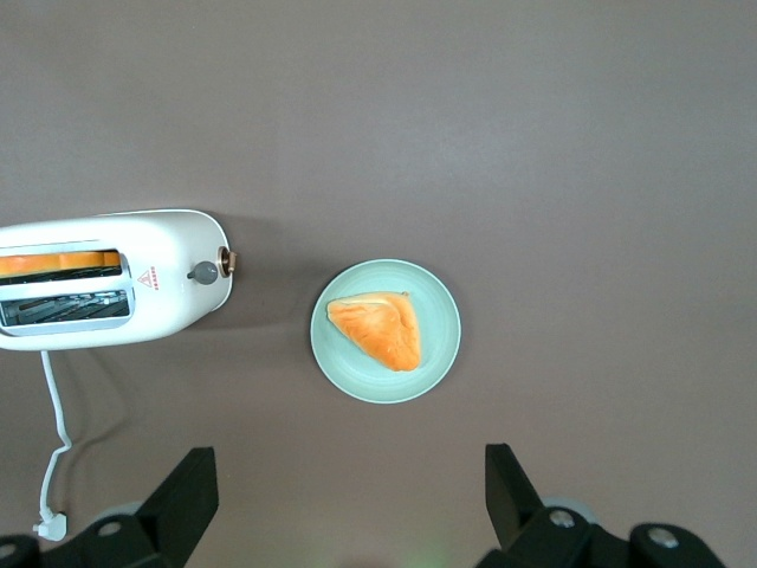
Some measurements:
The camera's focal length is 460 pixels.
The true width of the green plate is 20.0 centimeters.
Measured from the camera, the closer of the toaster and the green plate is the toaster.
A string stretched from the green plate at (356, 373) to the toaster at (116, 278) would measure 31.6 centimeters.
